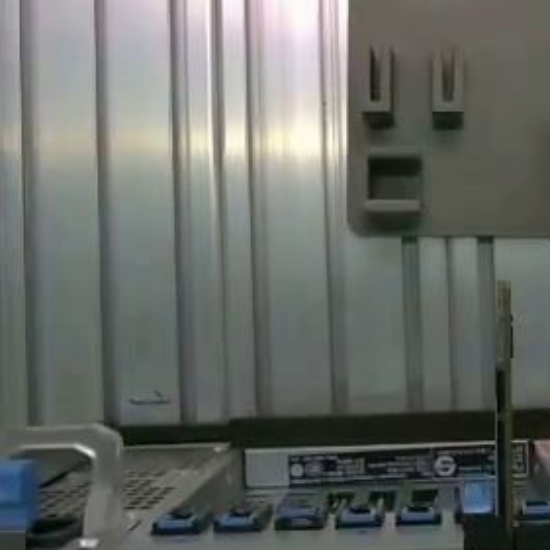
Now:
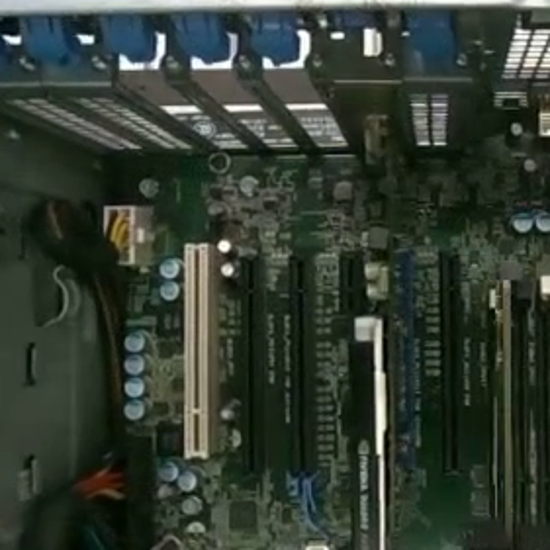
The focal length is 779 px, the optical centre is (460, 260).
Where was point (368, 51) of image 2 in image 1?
hidden
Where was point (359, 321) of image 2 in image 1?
out of view
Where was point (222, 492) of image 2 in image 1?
out of view
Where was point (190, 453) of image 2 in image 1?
out of view
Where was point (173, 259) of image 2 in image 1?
out of view
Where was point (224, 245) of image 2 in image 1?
out of view
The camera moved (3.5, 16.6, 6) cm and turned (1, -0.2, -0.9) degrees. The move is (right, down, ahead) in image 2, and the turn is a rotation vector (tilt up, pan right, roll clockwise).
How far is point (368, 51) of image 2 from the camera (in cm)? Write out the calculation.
In image 1: hidden, so can't triangulate
Depth ≈ 21.9 cm
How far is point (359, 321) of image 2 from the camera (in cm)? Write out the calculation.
In image 1: out of view, so can't triangulate
Depth ≈ 26.4 cm
